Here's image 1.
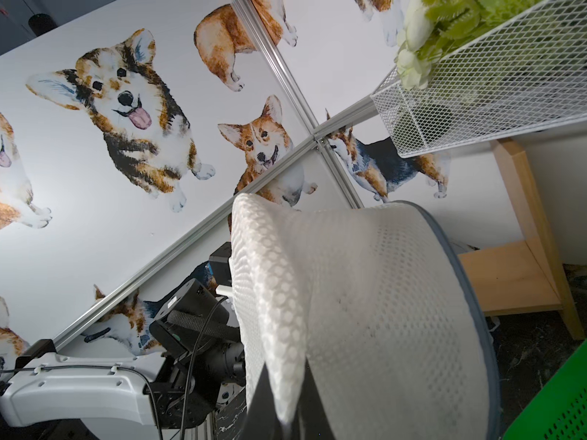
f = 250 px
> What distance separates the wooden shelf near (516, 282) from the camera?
41.9cm
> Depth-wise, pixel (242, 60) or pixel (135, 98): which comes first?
Pixel (135, 98)
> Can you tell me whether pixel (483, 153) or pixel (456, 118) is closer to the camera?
Pixel (456, 118)
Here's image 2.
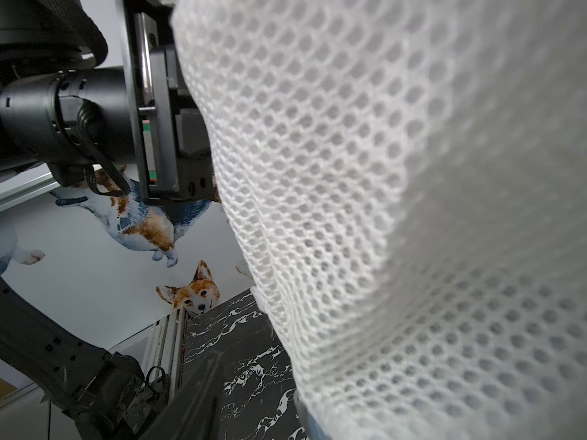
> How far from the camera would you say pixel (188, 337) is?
57.0cm
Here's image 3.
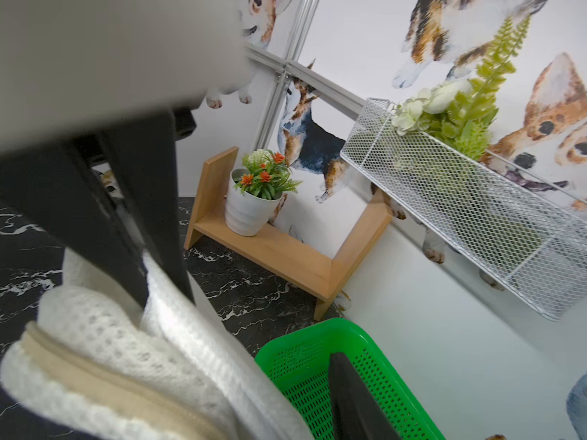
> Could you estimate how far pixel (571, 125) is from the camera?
37.6cm
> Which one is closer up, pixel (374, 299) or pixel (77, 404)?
Pixel (77, 404)
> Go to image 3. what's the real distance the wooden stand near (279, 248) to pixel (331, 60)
48.2cm
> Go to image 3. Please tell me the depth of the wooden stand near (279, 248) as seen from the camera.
62.2cm
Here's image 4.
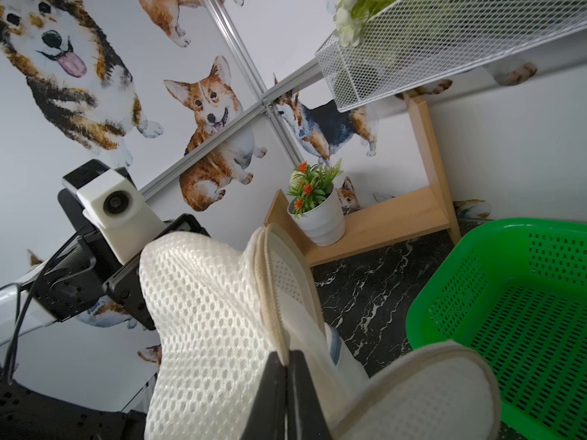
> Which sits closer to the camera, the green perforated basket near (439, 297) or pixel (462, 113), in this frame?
The green perforated basket near (439, 297)
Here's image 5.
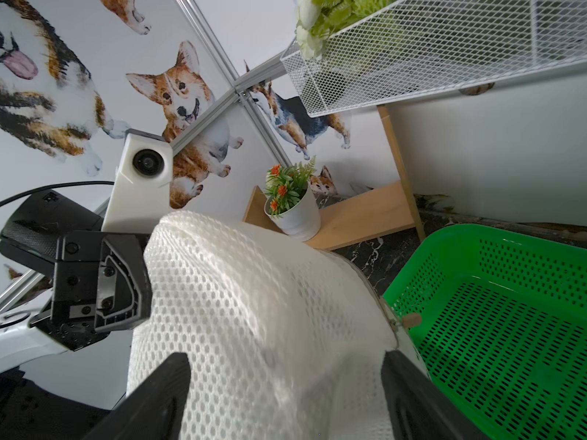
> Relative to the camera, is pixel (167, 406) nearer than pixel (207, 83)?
Yes
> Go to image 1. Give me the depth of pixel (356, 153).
71.9cm
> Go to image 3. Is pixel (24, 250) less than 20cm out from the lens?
No
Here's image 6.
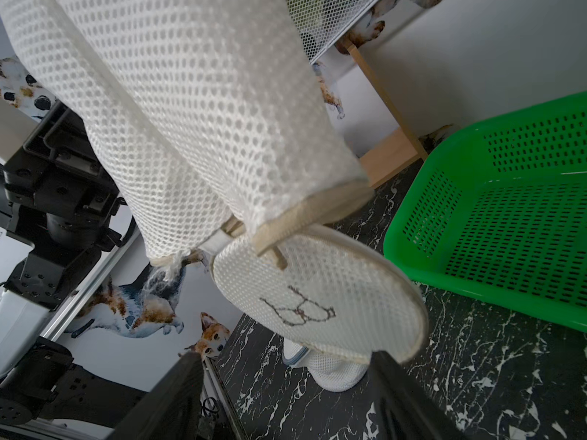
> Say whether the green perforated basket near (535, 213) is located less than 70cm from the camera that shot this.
Yes
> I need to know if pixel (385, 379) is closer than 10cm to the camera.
Yes
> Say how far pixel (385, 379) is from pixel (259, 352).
63.0cm
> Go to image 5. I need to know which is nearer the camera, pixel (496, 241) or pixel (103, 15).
Pixel (496, 241)
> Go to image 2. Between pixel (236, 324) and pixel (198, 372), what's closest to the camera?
Pixel (198, 372)
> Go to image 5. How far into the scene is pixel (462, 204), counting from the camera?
56.7cm
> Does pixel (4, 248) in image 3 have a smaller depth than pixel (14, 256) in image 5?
No
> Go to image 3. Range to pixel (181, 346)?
9.3cm
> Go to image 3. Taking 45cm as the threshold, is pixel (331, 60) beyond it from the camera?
Yes
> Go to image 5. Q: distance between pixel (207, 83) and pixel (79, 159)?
39.2cm
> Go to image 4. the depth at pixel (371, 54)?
37.8cm
